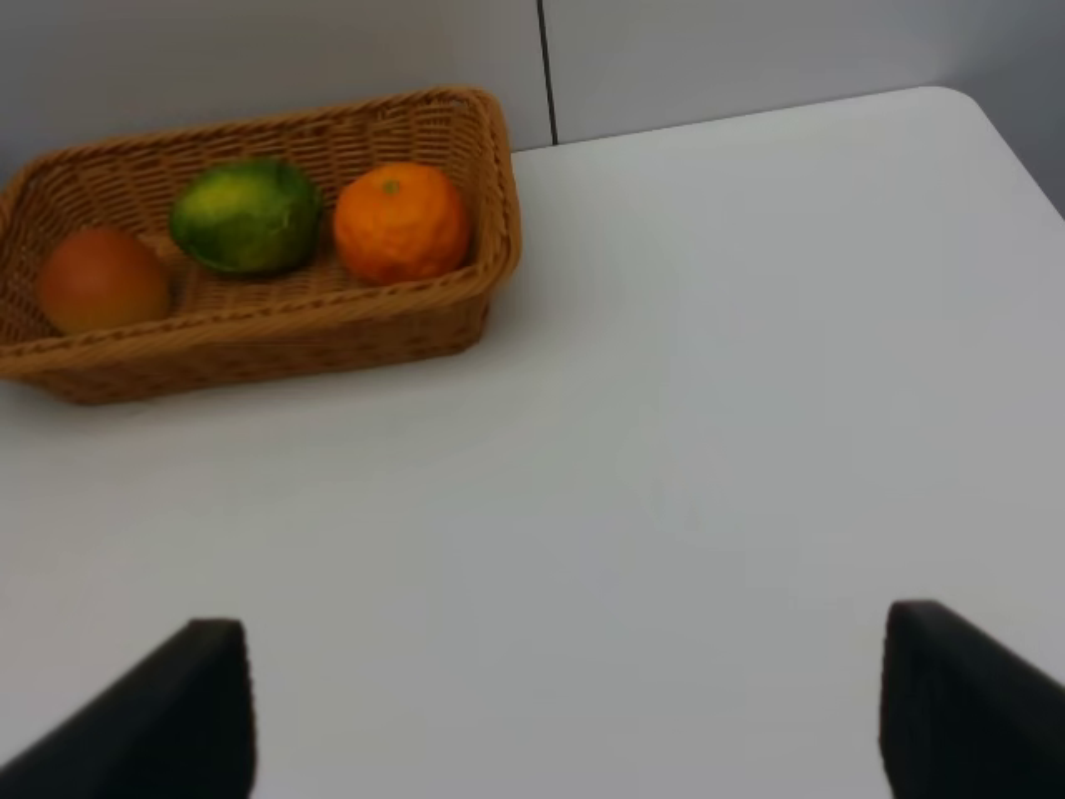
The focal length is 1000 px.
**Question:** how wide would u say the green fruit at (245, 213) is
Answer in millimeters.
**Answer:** 84 mm

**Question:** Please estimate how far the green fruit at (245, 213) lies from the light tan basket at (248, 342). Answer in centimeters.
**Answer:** 9.2 cm

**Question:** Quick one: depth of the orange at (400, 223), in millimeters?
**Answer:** 560 mm

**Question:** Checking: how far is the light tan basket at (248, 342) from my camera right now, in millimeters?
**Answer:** 513 mm

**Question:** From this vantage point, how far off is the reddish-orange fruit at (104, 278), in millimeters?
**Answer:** 540 mm

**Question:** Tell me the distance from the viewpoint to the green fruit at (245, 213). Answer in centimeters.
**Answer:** 56.4 cm

